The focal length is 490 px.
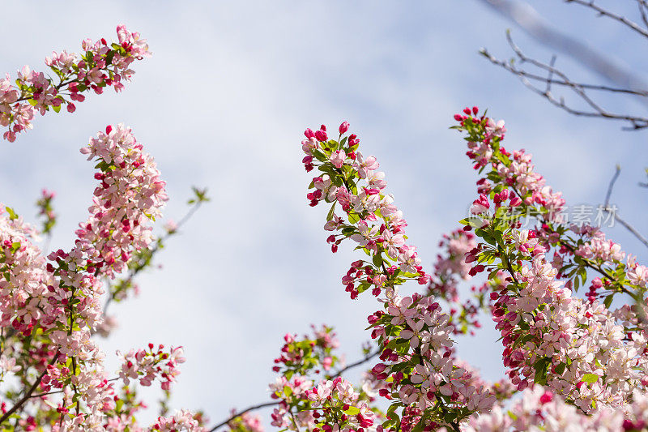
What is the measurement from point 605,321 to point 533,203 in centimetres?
109

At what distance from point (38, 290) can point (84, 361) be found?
2.13 feet

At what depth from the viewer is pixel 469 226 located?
3119 mm

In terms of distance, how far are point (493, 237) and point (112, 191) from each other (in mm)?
2787

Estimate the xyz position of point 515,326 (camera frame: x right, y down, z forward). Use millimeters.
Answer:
(1211, 696, 3109)

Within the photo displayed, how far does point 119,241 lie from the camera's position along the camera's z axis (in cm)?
393

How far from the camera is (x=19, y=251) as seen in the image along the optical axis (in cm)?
374

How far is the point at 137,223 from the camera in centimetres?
397

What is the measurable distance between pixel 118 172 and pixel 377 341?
2344 millimetres

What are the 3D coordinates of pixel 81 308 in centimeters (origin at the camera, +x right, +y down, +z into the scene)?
(-185, 70, 375)

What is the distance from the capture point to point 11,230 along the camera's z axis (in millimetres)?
3943

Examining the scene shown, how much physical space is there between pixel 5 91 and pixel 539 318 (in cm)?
422

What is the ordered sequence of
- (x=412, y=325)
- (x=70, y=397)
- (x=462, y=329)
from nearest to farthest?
(x=412, y=325)
(x=70, y=397)
(x=462, y=329)

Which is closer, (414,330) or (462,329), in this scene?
(414,330)

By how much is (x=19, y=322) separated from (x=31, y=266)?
0.44 m

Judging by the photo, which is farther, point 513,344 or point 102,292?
point 102,292

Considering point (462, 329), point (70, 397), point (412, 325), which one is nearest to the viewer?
point (412, 325)

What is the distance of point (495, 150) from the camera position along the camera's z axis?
4402mm

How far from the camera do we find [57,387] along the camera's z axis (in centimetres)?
372

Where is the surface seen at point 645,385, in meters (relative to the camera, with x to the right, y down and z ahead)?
(2.00, 1.05, 3.06)

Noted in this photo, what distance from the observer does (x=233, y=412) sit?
259 inches

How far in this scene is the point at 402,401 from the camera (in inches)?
111

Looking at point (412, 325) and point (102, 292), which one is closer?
point (412, 325)
